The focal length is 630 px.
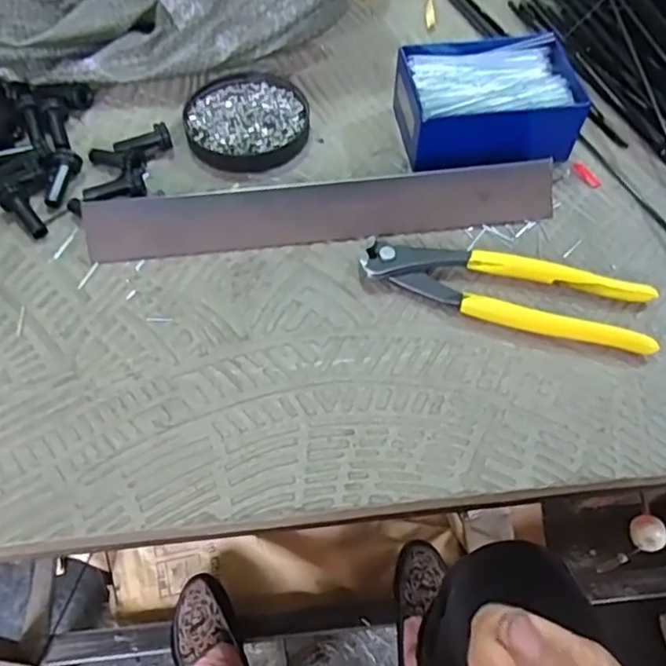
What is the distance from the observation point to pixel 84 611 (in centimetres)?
102.4

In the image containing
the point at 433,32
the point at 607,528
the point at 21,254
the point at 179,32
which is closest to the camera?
the point at 21,254

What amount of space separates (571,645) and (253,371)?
19.1cm

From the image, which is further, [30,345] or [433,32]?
[433,32]

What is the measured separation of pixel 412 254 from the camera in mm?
365

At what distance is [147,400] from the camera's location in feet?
1.067

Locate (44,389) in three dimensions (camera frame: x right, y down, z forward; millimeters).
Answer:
(-151, 29, 328)

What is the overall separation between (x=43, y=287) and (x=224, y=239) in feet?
0.354

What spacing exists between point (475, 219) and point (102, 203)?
22.6 centimetres

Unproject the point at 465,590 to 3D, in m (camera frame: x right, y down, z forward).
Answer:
(0.112, 0.218, 0.531)

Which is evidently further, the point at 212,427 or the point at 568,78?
the point at 568,78

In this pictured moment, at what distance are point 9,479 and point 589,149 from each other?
16.07 inches

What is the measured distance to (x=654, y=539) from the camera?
2.382 feet

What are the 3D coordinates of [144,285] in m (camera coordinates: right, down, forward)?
(-0.110, -0.028, 0.365)

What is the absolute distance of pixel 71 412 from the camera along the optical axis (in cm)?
32.1

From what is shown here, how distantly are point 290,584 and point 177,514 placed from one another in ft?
2.272

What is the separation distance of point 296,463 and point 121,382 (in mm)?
104

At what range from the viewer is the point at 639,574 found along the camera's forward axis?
35.38 inches

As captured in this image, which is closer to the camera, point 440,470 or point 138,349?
point 440,470

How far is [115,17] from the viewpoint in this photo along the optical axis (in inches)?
16.88

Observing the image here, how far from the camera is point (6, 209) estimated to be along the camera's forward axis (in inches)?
15.27

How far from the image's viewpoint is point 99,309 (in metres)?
0.356

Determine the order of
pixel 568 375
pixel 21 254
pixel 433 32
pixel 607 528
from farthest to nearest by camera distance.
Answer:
pixel 607 528, pixel 433 32, pixel 21 254, pixel 568 375
